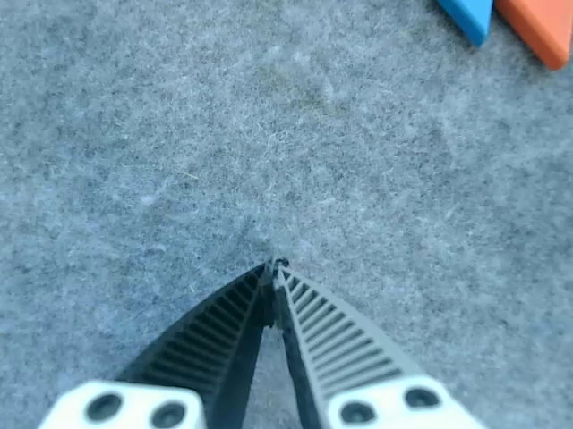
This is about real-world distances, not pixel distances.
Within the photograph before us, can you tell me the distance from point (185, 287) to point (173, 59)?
0.257ft

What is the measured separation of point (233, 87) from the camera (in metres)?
0.138

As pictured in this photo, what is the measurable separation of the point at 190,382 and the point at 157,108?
9.5 cm

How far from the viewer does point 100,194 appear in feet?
0.453

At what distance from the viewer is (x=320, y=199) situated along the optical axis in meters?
0.133

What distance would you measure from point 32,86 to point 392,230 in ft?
0.440

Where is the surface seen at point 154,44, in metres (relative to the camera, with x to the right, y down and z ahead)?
(-0.046, -0.060, 0.141)

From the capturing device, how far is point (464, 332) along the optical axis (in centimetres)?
12.6

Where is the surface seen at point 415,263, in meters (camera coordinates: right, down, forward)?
(0.041, 0.015, 0.129)

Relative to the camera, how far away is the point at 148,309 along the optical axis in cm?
13.4

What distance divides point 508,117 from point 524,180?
0.069 feet

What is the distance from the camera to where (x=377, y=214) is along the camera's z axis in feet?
0.431

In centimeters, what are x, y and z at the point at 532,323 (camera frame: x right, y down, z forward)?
(7.6, 3.3, 12.5)

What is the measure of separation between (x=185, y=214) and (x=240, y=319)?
4.8 cm

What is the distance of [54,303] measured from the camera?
0.136 m

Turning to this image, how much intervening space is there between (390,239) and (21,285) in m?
0.125

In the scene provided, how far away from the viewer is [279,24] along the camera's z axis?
0.455 ft

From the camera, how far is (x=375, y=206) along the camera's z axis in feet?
0.432
